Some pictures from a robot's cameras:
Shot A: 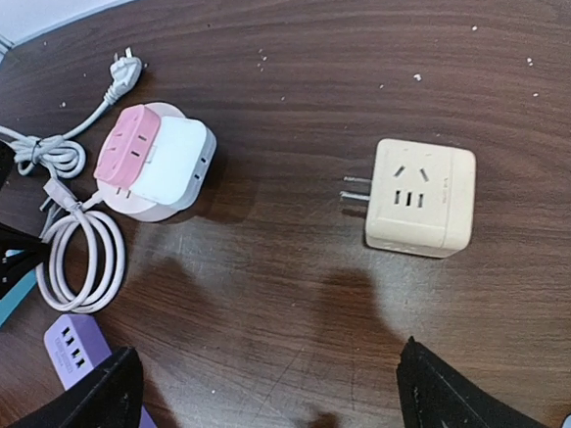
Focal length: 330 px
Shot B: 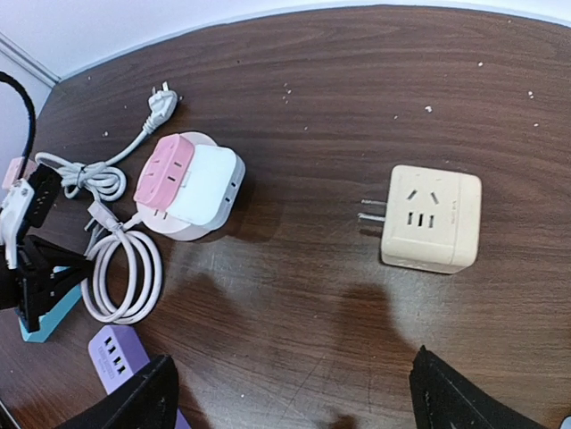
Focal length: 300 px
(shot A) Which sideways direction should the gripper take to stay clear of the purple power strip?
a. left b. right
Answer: b
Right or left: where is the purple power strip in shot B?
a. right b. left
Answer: b
